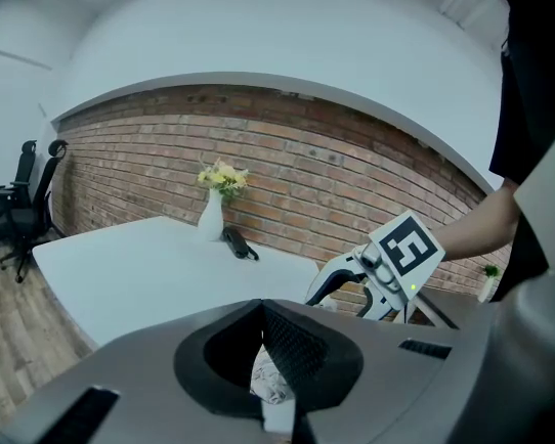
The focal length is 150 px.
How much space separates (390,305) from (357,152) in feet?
2.077

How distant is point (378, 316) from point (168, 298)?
367 millimetres

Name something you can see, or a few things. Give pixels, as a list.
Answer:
- umbrella [268, 381]

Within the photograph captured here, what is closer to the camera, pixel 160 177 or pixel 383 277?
pixel 383 277

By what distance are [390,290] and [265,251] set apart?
515 mm

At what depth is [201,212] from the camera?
0.675 metres

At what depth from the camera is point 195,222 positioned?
683 millimetres

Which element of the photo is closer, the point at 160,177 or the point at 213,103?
the point at 213,103

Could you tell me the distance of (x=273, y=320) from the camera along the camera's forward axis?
0.280 ft

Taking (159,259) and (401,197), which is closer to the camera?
(159,259)

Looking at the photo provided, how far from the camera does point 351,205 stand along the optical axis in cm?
64.5

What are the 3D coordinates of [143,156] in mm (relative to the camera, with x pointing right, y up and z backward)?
(-728, 377, -637)

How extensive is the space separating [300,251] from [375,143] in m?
0.587

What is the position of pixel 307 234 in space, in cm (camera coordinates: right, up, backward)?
(13.2, -5.6, -67.2)

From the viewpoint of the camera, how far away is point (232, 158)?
63.3 cm

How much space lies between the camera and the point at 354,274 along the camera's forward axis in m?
0.210

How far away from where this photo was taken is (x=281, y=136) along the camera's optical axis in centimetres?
61.2

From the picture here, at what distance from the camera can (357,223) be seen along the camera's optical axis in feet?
2.153
